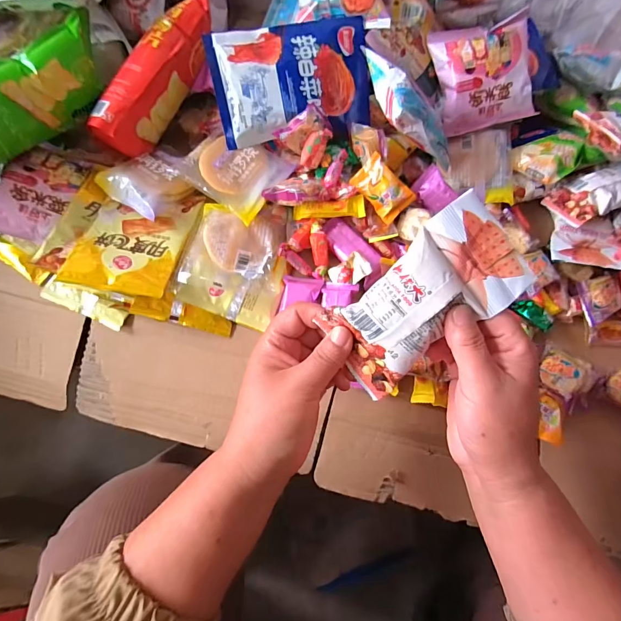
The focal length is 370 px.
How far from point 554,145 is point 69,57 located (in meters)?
0.557

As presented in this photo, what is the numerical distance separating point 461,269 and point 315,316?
0.356 feet

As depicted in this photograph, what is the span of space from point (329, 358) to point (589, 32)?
58.1 centimetres

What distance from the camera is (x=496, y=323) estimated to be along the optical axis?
25.0cm

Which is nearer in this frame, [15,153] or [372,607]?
[15,153]

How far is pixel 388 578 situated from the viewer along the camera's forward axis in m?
0.730

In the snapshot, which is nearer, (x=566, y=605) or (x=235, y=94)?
(x=566, y=605)

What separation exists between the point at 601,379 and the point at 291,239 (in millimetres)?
374

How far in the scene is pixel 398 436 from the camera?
399 millimetres

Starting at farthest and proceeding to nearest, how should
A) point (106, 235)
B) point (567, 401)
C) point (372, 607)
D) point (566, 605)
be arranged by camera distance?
point (372, 607) > point (106, 235) > point (567, 401) > point (566, 605)

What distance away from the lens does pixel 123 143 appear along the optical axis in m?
0.421

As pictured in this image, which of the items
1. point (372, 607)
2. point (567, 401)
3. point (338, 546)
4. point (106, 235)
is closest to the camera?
point (567, 401)

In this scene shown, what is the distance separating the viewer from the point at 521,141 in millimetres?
486

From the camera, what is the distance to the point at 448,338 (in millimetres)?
250

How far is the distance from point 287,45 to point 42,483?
3.057 ft

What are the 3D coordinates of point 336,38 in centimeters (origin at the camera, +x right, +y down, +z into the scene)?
(3.0, -30.5, 41.4)

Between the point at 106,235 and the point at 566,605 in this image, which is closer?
the point at 566,605

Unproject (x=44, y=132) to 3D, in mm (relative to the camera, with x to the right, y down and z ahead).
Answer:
(-282, -190, 410)

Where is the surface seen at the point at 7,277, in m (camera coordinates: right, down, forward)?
(-0.338, -0.038, 0.437)

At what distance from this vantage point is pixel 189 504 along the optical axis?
0.261 metres

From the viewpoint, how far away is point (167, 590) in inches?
9.61

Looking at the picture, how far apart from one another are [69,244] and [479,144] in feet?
1.585

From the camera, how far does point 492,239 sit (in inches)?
9.47
